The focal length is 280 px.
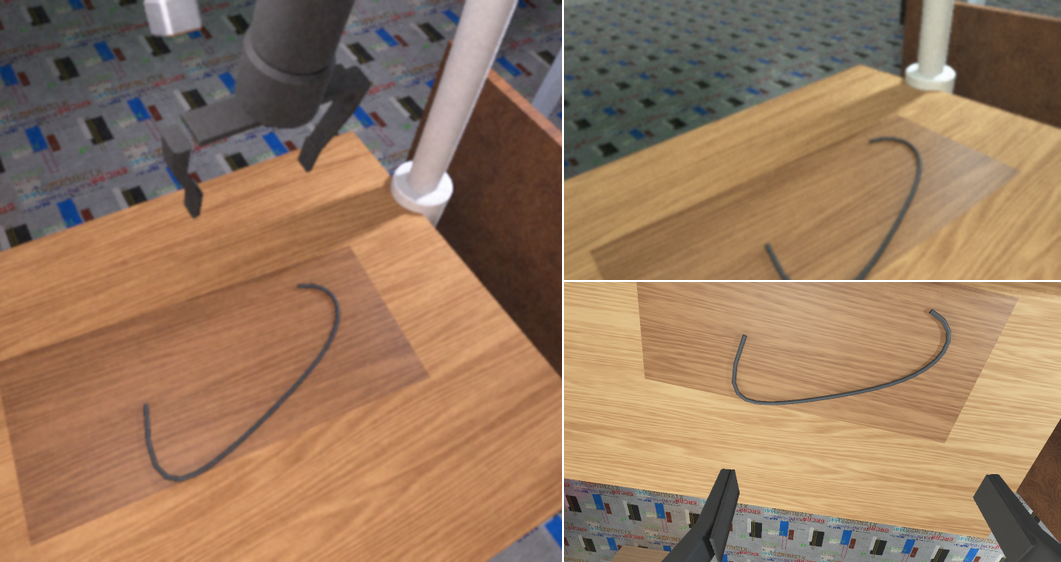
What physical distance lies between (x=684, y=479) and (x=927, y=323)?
478 millimetres

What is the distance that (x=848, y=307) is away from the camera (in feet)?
1.18

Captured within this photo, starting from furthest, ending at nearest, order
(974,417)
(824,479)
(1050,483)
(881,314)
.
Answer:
(1050,483)
(824,479)
(974,417)
(881,314)

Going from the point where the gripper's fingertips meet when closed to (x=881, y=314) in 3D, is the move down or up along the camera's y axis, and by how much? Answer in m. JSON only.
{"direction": "up", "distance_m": 0.166}

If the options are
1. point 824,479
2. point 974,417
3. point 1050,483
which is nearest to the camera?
point 974,417

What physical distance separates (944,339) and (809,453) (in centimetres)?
26.2

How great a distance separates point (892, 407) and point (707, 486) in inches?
14.34

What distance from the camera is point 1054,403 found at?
40.0cm

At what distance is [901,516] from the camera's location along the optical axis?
1.708 feet

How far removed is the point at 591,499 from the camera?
56.33 inches

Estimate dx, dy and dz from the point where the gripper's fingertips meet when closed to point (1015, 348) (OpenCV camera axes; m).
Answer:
(0.250, -0.123, 0.252)

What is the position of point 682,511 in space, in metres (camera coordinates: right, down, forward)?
(-0.667, 0.460, 1.423)

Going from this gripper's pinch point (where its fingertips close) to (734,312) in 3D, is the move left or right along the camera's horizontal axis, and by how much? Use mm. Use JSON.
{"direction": "left", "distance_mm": 124}

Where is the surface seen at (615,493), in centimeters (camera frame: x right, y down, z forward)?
(-99.1, 36.1, 139.8)

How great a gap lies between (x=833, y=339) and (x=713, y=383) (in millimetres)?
192

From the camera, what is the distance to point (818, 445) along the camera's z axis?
460mm

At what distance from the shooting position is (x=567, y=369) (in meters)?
0.43

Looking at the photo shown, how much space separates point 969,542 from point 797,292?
1.51 m

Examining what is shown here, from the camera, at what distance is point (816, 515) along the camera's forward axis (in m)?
1.37

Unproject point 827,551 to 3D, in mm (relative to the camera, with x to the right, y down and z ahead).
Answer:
(81, 697, 1488)

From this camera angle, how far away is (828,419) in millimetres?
437

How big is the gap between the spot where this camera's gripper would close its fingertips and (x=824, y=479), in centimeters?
38.3

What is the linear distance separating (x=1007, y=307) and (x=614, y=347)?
21.15 inches

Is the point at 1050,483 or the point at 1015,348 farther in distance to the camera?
the point at 1050,483

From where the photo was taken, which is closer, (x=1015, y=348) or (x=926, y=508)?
(x=1015, y=348)

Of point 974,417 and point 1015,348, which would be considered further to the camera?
point 974,417

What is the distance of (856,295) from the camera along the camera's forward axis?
1.157 feet
